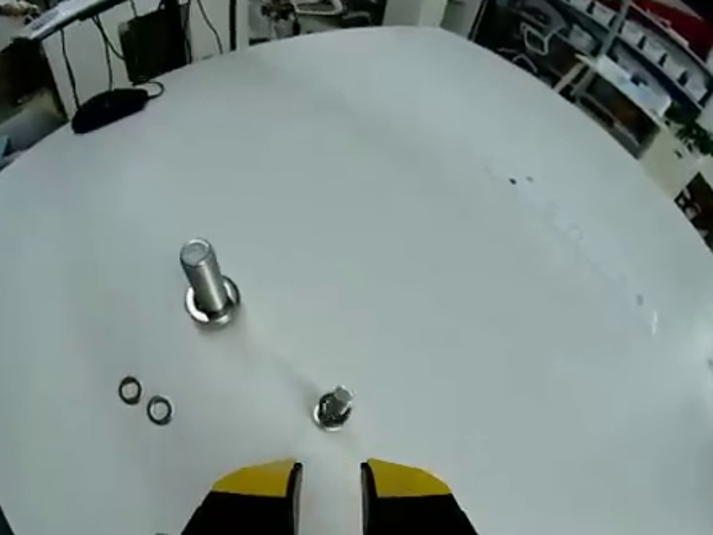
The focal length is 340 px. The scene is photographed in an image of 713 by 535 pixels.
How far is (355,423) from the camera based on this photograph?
0.19 metres

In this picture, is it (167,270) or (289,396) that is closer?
(289,396)

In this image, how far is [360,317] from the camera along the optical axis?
0.23 metres

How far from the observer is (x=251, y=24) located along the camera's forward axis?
1.66 m

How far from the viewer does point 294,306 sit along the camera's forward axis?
0.23 metres

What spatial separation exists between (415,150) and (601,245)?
10.43 inches

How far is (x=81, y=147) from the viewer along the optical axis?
0.30 metres

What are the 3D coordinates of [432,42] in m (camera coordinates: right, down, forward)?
(0.199, -0.553, 0.681)

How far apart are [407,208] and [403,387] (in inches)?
6.36

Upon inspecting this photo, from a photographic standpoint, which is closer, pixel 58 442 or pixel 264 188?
pixel 58 442

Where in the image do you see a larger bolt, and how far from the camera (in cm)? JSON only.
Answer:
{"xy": [206, 281], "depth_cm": 17.4}

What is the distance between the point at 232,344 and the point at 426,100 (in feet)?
1.40

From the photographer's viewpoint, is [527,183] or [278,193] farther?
[527,183]

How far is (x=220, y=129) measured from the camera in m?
0.33

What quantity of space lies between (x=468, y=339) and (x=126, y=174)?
35.0 centimetres

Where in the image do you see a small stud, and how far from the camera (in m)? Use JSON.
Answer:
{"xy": [333, 405], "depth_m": 0.154}

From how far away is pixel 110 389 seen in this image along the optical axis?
16.8 centimetres

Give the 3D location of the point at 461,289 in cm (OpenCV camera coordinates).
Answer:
(8.4, 1.6, 26.2)

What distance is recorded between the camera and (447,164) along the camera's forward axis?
0.36m
